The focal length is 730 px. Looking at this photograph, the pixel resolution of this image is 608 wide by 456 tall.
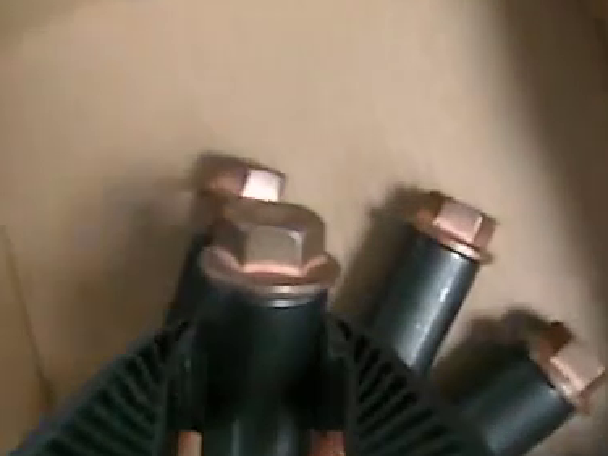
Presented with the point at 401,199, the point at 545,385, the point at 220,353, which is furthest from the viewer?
the point at 401,199

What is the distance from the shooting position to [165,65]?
0.18 meters

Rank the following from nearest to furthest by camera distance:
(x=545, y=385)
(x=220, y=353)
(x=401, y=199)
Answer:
(x=220, y=353) < (x=545, y=385) < (x=401, y=199)

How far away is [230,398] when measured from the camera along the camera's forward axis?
0.379 ft

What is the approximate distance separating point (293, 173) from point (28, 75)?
7.3cm

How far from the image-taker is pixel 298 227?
0.363 ft

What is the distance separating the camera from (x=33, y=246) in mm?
182

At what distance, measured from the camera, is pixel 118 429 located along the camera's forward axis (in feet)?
0.31

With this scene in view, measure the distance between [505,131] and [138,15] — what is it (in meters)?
0.09

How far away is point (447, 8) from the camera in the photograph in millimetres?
165

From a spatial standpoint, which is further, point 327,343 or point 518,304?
point 518,304

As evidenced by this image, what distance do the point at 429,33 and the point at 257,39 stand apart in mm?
40

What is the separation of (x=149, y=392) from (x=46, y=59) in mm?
110

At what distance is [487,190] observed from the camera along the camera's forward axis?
0.16 meters

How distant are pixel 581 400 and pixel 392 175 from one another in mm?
61

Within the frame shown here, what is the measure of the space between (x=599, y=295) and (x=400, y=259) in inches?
1.74

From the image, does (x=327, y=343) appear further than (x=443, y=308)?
No

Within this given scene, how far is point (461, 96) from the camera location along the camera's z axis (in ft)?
0.54

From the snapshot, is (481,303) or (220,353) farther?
(481,303)

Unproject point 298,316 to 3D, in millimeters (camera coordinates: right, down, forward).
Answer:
(-1, 13, 111)

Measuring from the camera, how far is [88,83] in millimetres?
179

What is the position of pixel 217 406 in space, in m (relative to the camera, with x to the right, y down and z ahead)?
(-0.014, 0.028, 0.117)

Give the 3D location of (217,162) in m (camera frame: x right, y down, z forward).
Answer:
(-0.021, -0.016, 0.173)
